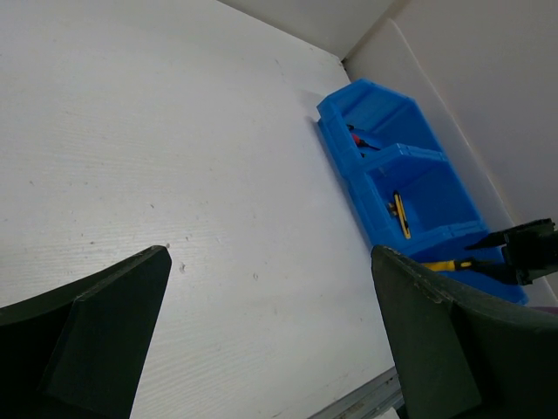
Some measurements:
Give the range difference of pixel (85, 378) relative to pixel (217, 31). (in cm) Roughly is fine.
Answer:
Roughly -50 cm
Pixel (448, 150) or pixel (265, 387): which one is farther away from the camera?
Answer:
Pixel (448, 150)
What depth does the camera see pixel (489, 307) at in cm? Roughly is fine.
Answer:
Roughly 8 cm
